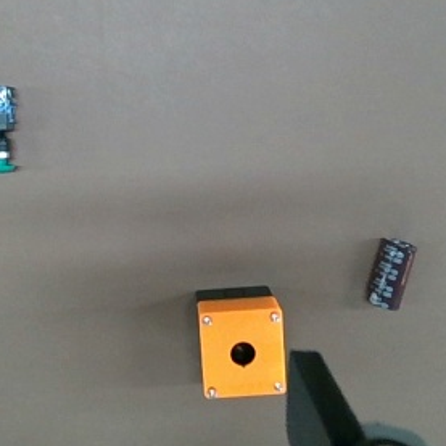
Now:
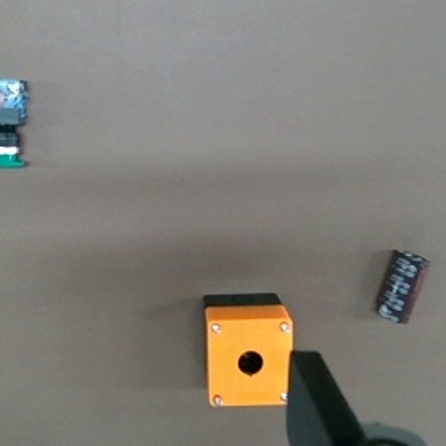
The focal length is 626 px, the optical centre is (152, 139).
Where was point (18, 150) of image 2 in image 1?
[8, 155]
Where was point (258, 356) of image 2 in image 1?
[250, 347]
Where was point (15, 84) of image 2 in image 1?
[2, 91]
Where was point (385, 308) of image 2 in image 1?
[375, 295]
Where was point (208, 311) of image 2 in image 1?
[200, 304]
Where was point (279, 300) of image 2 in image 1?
[270, 292]
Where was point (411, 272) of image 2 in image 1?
[399, 259]
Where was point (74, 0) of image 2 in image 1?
[57, 7]
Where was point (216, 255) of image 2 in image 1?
[206, 250]
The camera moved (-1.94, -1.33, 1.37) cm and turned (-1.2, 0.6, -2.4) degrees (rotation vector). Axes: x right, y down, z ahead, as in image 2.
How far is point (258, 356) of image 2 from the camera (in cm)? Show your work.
In image 1: (250, 347)
Lens distortion: small
Corrected for the turn = (250, 347) rotated by (1.2, -0.6, 2.4) degrees = (234, 336)
Shift in x = 234 - 258 = -24 px
Pixels from centre = 234 - 152 = 82 px
Depth = (focal length × move right - pixels from centre × move ahead) / shift = (626 × (-1.94) - 82 × 1.37) / (-24) = (-1214.44 - 112.34) / (-24) = -1326.78 / (-24) = 55.3 cm
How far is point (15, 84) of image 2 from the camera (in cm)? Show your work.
In image 1: (2, 91)
Lens distortion: small
Corrected for the turn = (2, 91) rotated by (1.2, -0.6, 2.4) degrees = (-3, 71)
Shift in x = -3 - 15 = -18 px
Pixels from centre = -3 - 152 = -155 px
Depth = (focal length × move right - pixels from centre × move ahead) / shift = (626 × (-1.94) - (-155) × 1.37) / (-18) = (-1214.44 - (-212.35)) / (-18) = -1002.09 / (-18) = 55.7 cm
